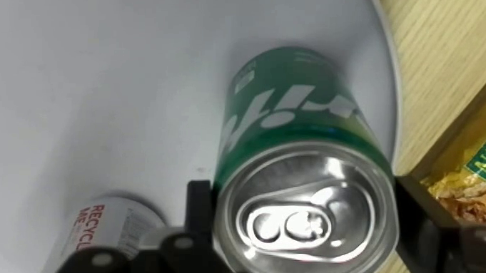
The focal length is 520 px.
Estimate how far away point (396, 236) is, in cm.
14.8
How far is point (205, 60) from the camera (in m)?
0.240
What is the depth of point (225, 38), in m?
0.235
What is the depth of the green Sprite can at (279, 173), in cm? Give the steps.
Actual span ≈ 5.0 cm
Edge pixels: (215, 173), (391, 173)
Span in the image = 391 − 215 = 176 px
Depth = focal length × actual span / span in the image = 520 × 5.0 / 176 = 14.8 cm
